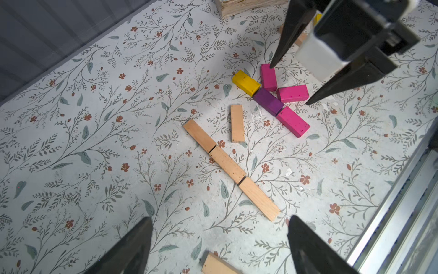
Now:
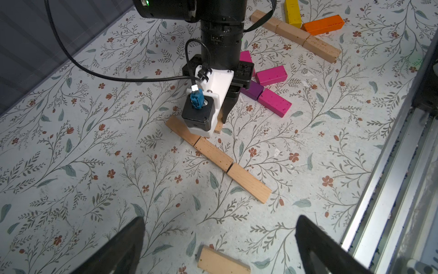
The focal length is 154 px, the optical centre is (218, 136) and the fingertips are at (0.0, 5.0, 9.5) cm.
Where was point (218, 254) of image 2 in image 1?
[222, 262]
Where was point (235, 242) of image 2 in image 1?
[239, 253]
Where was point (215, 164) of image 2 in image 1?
[228, 174]
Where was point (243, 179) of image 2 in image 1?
[254, 194]
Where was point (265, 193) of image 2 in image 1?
[273, 212]
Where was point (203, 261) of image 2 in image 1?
[207, 267]
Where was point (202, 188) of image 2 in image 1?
[212, 195]
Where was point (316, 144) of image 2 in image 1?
[328, 170]
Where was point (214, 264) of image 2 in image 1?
[217, 271]
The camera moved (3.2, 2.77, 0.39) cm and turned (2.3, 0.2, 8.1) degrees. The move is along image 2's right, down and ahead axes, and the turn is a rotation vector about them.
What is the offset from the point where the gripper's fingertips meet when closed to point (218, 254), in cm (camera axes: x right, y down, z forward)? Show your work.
Same point in image 1: (222, 262)
Lens distortion: small
Corrected for the turn = (222, 262) rotated by (-2.3, -0.2, -8.1) degrees = (240, 271)
Disparity in x = 240 - 218 = 22 px
Pixels from centre = 240 - 218 = 22 px
Depth = (focal length · move right - pixels from centre · move ahead) / disparity = (154 · 3.2 - 22 · 0.39) / 22 = (492.8 - 8.58) / 22 = 484.22 / 22 = 22.0 cm
Right of the camera ≈ -0.1 cm
Down from the camera ≈ 15.9 cm
Offset = (right, down, depth) - fingertips = (-0.1, 15.9, 22.0) - (0.0, 5.0, 9.5) = (-0.1, 10.9, 12.5) cm
Between the fingers? no
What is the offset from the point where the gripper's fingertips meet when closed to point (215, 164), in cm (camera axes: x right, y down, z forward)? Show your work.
Same point in image 1: (228, 174)
Lens distortion: small
Corrected for the turn = (228, 174) rotated by (-2.3, -0.2, -8.1) degrees = (233, 179)
Disparity in x = 233 - 215 = 18 px
Pixels from centre = 233 - 218 = 15 px
Depth = (focal length · move right - pixels from centre · move ahead) / disparity = (154 · 3.2 - 15 · 0.39) / 18 = (492.8 - 5.85) / 18 = 486.95 / 18 = 27.1 cm
Right of the camera ≈ -0.5 cm
Down from the camera ≈ 4.6 cm
Offset = (right, down, depth) - fingertips = (-0.5, 4.6, 27.1) - (0.0, 5.0, 9.5) = (-0.5, -0.4, 17.6) cm
Between the fingers? no
